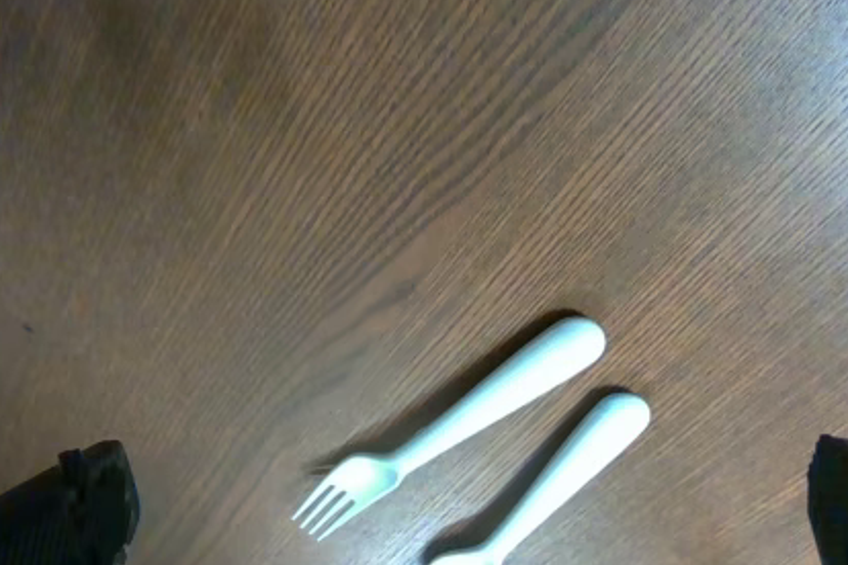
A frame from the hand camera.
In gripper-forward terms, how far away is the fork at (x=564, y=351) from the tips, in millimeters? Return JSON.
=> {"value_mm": 134}
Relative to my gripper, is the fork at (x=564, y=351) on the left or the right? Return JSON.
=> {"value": "right"}
